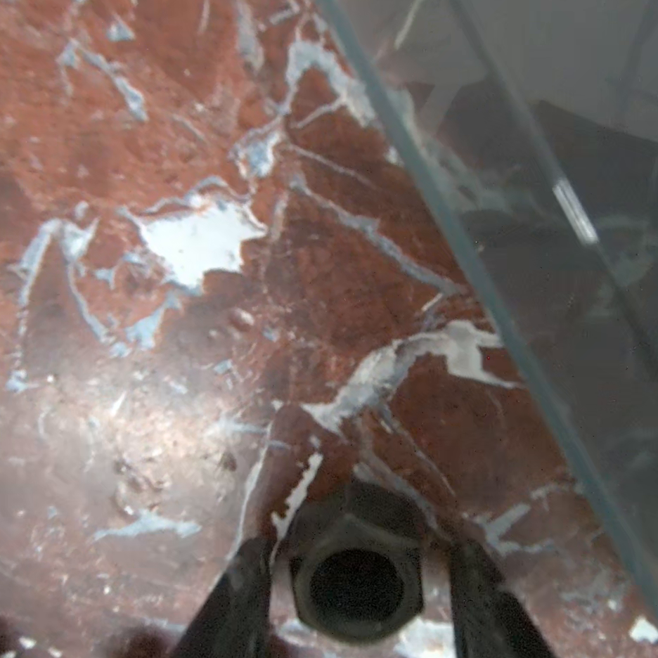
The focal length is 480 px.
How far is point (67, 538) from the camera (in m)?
0.099
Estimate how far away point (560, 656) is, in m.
0.103
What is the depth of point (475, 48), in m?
0.078
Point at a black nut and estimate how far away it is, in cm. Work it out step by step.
Pixel: (355, 537)
Edge pixels: (289, 561), (420, 562)
Size in pixels = √((420 - 289)² + (562 - 561)²) = 131 px
Actual size ≈ 2.3 cm
Distance from the camera = focal length × actual size / size in pixels = 480 × 2.3 / 131 = 8.4 cm
